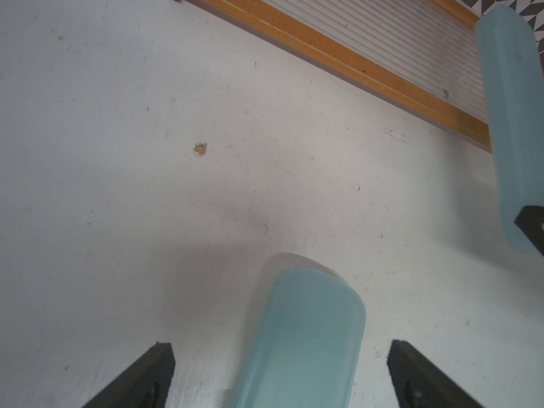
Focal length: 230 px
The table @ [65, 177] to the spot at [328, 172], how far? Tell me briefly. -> Around 20.0 cm.
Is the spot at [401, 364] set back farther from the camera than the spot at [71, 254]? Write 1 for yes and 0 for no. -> 0
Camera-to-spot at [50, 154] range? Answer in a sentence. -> The spot at [50, 154] sits about 14.7 cm away.
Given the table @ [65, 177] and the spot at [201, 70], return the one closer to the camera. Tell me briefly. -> Closer: the table @ [65, 177]
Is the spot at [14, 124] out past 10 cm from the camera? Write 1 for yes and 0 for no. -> 1
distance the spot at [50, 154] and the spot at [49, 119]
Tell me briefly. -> Best guess: 2.3 cm.
